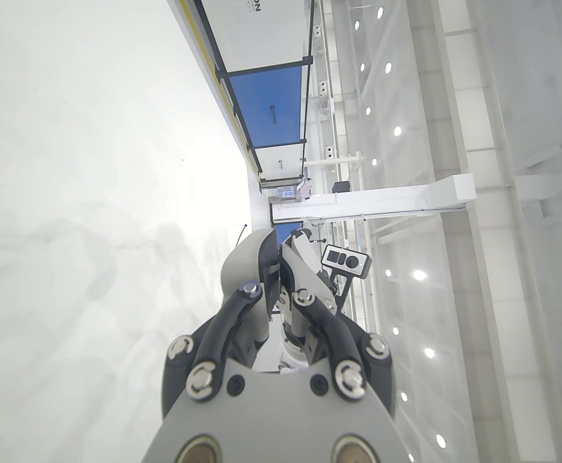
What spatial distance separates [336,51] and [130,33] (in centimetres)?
549.8

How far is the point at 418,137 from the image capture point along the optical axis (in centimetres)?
264.0

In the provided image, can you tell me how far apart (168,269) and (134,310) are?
2.67 inches

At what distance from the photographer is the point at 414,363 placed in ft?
10.437

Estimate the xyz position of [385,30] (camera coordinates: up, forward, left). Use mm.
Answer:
(3237, 2948, -1702)

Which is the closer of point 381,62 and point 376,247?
point 381,62

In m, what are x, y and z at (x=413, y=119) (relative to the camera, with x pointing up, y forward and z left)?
(1.626, 2.676, -1.856)

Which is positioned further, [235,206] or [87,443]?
[235,206]

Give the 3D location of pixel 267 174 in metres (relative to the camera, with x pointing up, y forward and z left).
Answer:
(0.935, 2.952, 0.098)

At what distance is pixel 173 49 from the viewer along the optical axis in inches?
10.92

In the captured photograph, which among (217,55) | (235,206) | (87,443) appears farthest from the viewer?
(217,55)

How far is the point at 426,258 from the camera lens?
279.8cm

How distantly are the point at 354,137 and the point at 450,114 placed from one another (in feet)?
7.030

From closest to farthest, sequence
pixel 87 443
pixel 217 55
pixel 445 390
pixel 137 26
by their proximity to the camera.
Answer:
pixel 87 443
pixel 137 26
pixel 217 55
pixel 445 390

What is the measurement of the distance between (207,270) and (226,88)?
1816 mm

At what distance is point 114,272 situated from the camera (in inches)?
6.78

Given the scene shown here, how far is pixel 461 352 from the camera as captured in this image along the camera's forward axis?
2.334 meters

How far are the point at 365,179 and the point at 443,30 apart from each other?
230.6 centimetres

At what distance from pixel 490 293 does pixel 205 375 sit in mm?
2848

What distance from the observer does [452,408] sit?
8.047 ft

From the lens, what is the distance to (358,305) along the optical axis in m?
4.490

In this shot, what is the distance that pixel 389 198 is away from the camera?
8.146ft
